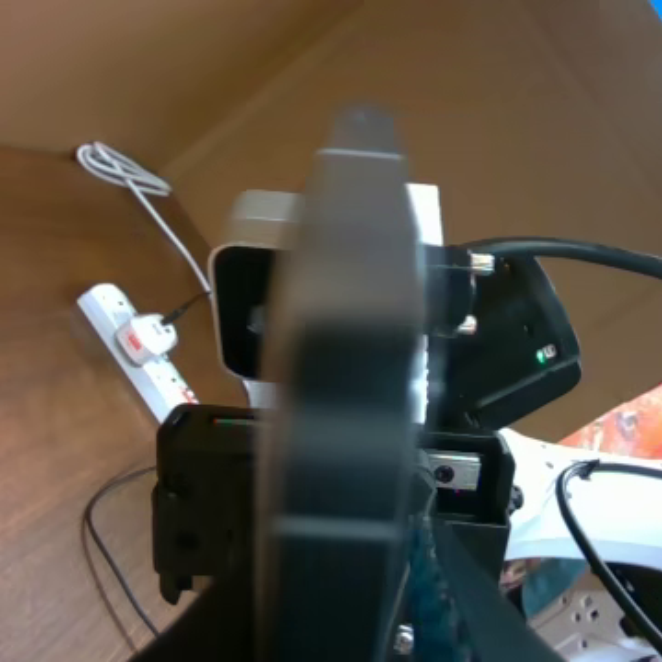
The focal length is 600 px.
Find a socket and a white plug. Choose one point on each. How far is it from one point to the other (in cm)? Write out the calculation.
Socket: at (162, 387), depth ~ 66.3 cm
White plug: at (146, 339), depth ~ 64.2 cm
Gap in the image plane ~ 5.5 cm
Depth gap = 66.3 - 64.2 = 2.1 cm
Distance = sqrt(gap in the image plane**2 + depth gap**2) = sqrt(5.5**2 + 2.1**2) = 5.9 cm
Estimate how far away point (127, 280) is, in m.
0.767
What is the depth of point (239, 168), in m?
1.008
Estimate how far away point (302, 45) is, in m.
0.946
